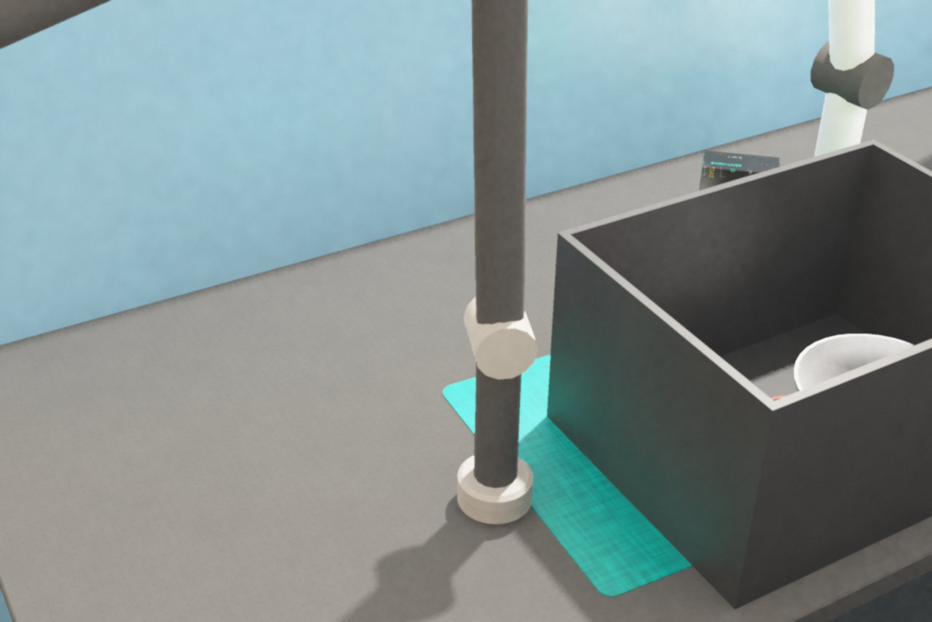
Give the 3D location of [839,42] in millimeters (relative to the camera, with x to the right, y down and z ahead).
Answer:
(449, -323, 1532)

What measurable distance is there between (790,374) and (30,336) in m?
0.835

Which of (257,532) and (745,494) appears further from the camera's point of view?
(257,532)

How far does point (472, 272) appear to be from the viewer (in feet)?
5.041

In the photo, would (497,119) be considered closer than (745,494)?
Yes

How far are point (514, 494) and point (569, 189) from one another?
25.44 inches

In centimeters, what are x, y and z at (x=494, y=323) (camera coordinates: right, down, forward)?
(2.4, 1.0, 106.3)

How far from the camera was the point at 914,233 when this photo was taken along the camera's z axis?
1.326m

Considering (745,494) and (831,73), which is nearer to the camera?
(745,494)

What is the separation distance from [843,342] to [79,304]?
833 millimetres

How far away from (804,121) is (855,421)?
941mm

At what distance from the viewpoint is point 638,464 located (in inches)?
46.16

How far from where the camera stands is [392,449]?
1.266 meters

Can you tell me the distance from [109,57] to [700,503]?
73.7 centimetres

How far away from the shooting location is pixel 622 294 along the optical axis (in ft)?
3.660

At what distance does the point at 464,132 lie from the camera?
1579mm

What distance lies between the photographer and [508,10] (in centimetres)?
90.8

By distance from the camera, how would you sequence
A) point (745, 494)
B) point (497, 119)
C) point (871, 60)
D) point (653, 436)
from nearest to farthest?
point (497, 119), point (745, 494), point (653, 436), point (871, 60)

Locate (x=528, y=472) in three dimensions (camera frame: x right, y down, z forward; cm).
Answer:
(5.8, 15.0, 118.6)

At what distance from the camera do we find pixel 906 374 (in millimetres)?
1043

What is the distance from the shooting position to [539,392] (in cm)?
134.1

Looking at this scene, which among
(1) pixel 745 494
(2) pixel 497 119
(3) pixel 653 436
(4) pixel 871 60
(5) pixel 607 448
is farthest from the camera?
(4) pixel 871 60

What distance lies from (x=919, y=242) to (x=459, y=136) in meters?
0.562
